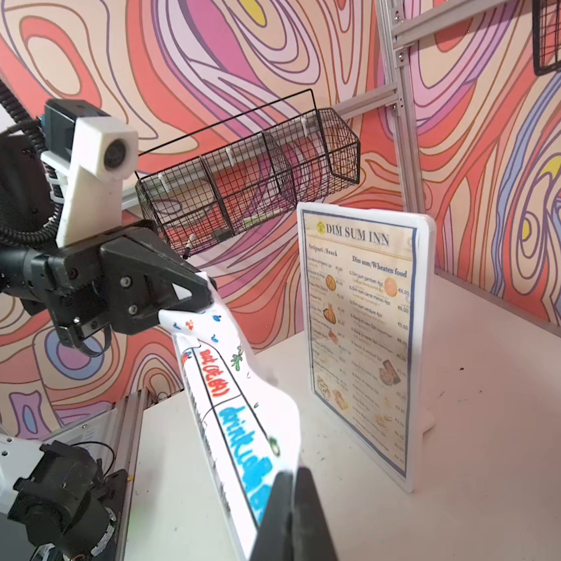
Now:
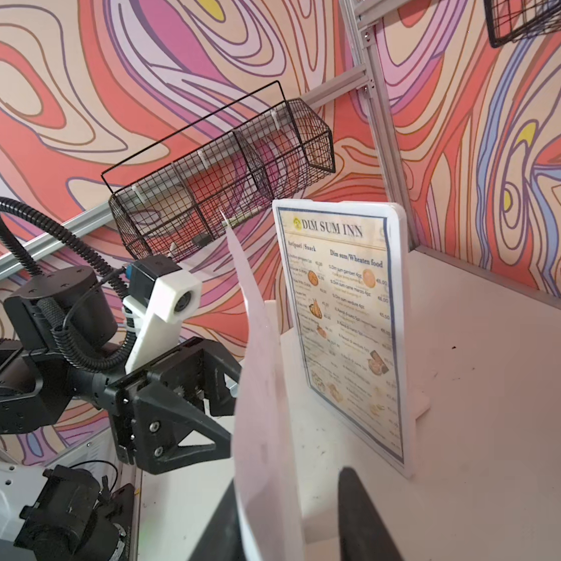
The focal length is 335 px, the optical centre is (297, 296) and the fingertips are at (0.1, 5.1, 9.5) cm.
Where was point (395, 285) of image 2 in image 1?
[418, 296]
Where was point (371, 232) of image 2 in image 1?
[399, 241]
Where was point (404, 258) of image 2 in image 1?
[429, 270]
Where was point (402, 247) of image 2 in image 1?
[428, 259]
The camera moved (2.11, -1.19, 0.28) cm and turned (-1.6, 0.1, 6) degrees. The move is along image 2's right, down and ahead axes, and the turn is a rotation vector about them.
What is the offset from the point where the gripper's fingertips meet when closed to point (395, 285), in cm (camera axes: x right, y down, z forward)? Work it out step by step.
Match in image 1: (418, 296)
Lens distortion: small
Without the rotation = (418, 296) rotated by (1.6, -0.1, -6) degrees = (416, 274)
Parallax in x = 416 − 395 = 21 px
Pixels from centre = 416 − 297 = 119 px
Depth = (focal length × move right − pixels from centre × move ahead) / parallax = (335 × 2.11 − 119 × 0.28) / 21 = (706.85 − 33.32) / 21 = 673.53 / 21 = 32.1 cm
Right of the camera = (x − centre x) × depth / focal length = (395 − 297) × 32.1 / 335 = 9.4 cm
Down from the camera = (y − centre y) × depth / focal length = (285 − 296) × 32.1 / 335 = -1.1 cm
From the fingertips = (right, down, depth) − fingertips = (9.4, -1.1, 32.1) − (0.1, 5.1, 9.5) = (9.3, -6.2, 22.6) cm
Would closing now pinch that exact spot? no
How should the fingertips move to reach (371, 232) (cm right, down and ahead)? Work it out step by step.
Match in image 1: (399, 241)
Lens distortion: small
Without the rotation = (399, 241) rotated by (1.6, -0.1, -6) degrees = (392, 221)
Parallax in x = 392 − 371 = 21 px
Pixels from centre = 392 − 297 = 95 px
Depth = (focal length × move right − pixels from centre × move ahead) / parallax = (335 × 2.11 − 95 × 0.28) / 21 = (706.85 − 26.6) / 21 = 680.25 / 21 = 32.4 cm
Right of the camera ≈ 7.2 cm
Down from the camera ≈ -5.8 cm
From the fingertips = (right, down, depth) − fingertips = (7.2, -5.8, 32.4) − (0.1, 5.1, 9.5) = (7.1, -10.9, 22.9) cm
Would closing now pinch that exact spot? no
